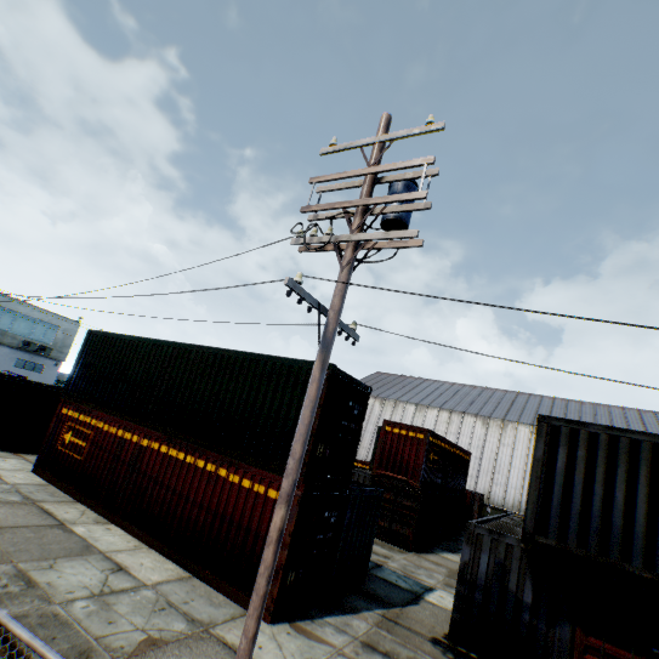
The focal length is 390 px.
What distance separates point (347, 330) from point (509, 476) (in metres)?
41.9

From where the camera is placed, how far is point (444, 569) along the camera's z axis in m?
17.0

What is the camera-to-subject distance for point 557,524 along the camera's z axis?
844cm

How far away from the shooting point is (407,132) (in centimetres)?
667

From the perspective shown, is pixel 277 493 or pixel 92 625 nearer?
pixel 92 625

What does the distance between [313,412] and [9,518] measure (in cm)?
1006

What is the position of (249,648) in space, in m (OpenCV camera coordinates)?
(-1.04, 4.17, 4.84)

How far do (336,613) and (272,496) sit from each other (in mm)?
3570

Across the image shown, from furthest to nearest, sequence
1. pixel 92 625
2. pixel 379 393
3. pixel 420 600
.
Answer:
pixel 379 393, pixel 420 600, pixel 92 625

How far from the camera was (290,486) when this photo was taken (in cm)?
540

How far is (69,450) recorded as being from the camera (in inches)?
552

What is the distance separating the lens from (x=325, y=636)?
27.4ft

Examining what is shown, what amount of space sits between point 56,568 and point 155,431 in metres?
4.45

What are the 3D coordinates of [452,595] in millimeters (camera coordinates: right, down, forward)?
(4422, 9628, 13718)

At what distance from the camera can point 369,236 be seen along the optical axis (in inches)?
246

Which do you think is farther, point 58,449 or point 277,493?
point 58,449

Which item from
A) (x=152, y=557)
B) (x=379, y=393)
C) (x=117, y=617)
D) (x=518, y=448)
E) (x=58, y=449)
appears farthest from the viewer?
(x=379, y=393)

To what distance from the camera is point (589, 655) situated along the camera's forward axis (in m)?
8.55

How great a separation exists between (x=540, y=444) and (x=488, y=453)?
124 feet

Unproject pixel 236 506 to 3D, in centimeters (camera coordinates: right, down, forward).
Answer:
(-242, 460, 976)

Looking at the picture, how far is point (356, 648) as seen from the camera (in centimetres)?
819

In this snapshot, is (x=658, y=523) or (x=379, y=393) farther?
(x=379, y=393)

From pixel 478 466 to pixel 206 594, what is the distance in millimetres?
39871
